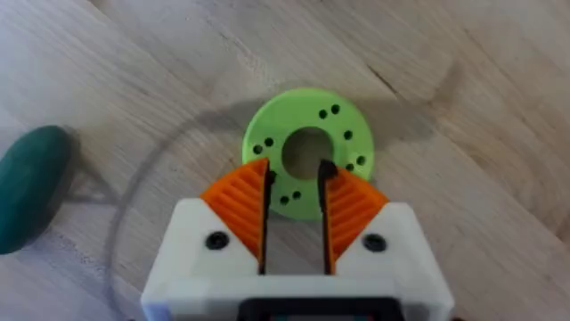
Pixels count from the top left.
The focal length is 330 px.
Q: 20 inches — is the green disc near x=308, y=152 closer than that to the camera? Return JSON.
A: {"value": true}
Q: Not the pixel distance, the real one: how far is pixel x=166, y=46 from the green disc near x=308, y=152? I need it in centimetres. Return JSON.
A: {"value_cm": 11.9}
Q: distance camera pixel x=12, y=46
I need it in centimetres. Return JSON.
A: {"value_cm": 21.1}
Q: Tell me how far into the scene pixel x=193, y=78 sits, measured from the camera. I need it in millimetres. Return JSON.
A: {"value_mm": 221}
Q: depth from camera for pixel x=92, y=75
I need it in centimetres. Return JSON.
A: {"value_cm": 21.6}
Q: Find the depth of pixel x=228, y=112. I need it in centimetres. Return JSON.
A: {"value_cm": 22.5}
